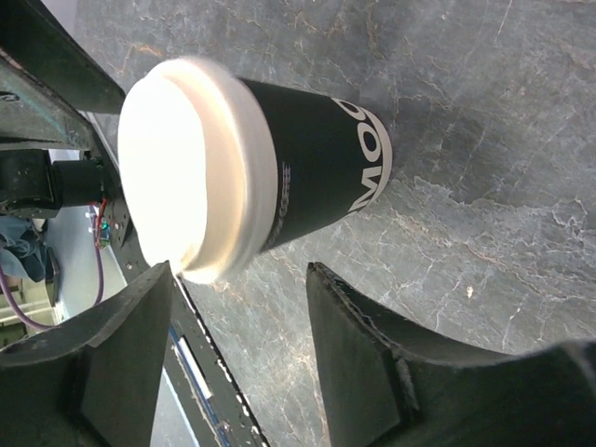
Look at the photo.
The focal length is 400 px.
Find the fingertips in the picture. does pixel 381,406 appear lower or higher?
Lower.
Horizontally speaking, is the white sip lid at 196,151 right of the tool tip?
No.
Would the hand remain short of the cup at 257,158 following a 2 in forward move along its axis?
No.
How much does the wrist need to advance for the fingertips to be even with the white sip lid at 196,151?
Approximately 2.2 cm.
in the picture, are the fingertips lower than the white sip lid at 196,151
Yes.
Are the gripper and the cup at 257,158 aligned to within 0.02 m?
No.
